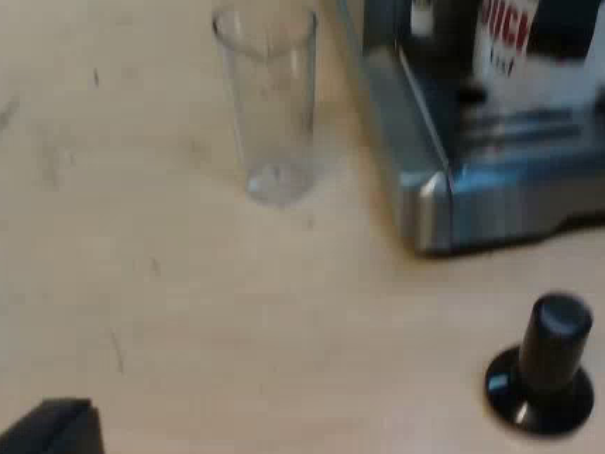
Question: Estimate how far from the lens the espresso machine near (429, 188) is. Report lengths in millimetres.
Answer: 429 mm.

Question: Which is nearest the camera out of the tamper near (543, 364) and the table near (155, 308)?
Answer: The tamper.

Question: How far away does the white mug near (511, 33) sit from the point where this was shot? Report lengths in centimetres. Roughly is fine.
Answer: 44 cm.

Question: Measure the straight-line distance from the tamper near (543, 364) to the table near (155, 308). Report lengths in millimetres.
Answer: 197 mm.

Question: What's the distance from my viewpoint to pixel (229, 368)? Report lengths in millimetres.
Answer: 416 mm.

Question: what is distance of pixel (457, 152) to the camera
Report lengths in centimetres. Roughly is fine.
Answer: 44 cm.

